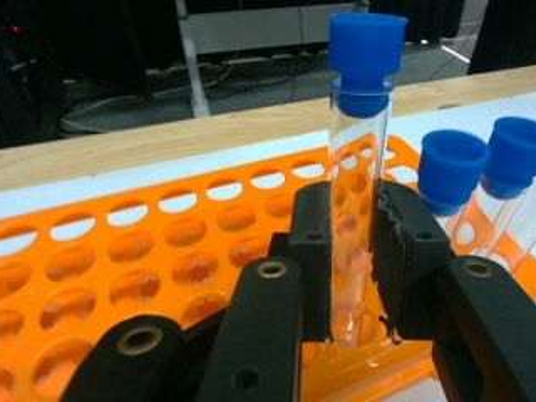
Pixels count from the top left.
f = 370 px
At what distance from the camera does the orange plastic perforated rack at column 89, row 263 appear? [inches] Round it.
about 6 in
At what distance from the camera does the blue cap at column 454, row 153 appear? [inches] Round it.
about 4 in
